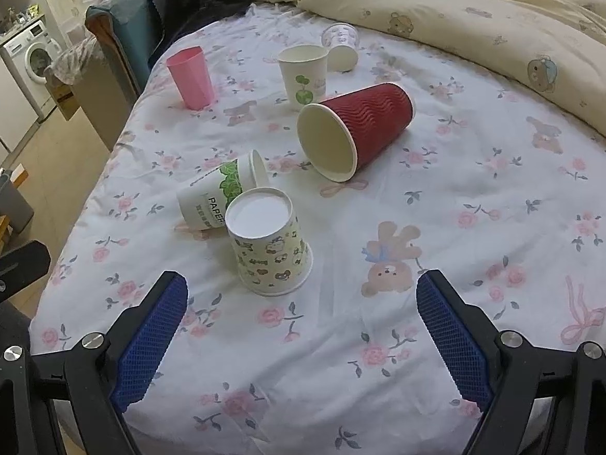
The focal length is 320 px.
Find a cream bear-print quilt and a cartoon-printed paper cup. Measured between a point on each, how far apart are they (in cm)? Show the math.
Cream bear-print quilt: at (548, 14), depth ≈ 42.7 cm
Cartoon-printed paper cup: at (271, 245), depth ≈ 22.6 cm
Offset across the image ≈ 64.7 cm
Depth offset = 42.7 - 22.6 = 20.1 cm
Total distance = √(offset across the image² + depth offset²) = √(64.7² + 20.1²) = 67.8 cm
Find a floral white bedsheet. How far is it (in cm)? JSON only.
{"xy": [496, 206], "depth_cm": 27.2}
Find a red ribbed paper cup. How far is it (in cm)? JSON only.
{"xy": [367, 123], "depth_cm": 30.5}
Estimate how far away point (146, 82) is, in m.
0.633
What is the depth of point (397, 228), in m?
0.284
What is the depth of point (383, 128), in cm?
32.1
